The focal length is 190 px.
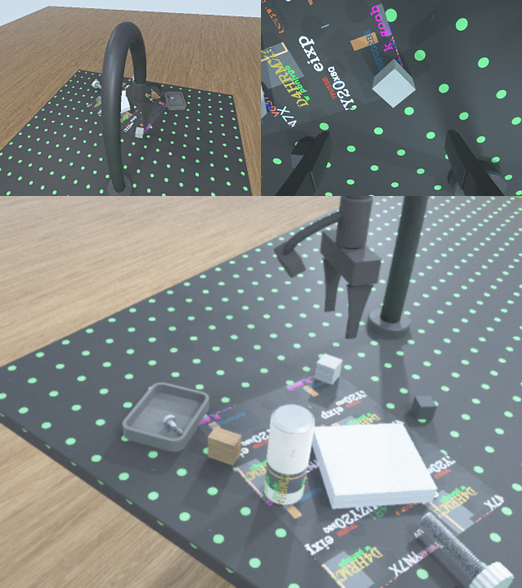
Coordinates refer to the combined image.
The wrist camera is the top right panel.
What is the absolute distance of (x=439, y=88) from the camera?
0.24 meters

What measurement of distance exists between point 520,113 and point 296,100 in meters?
0.31

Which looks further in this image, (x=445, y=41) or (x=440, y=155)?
(x=440, y=155)

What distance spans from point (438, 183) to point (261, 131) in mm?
299

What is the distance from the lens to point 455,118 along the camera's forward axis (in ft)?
0.87

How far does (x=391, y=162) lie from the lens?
306 millimetres

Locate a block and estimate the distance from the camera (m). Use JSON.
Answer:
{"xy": [393, 84], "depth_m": 0.201}

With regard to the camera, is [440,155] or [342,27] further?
[440,155]

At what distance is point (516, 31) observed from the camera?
210 mm

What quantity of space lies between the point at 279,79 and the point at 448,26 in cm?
21.1

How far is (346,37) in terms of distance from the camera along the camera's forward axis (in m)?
0.21

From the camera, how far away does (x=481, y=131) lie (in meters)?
0.28

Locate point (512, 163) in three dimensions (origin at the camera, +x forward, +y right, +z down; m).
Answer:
(0.312, 0.202, 0.110)

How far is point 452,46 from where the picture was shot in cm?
21.7

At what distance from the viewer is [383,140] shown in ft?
0.93

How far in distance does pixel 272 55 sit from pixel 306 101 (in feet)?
0.22

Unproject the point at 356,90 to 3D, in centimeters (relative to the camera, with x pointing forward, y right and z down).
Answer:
(24.2, -4.6, -1.0)
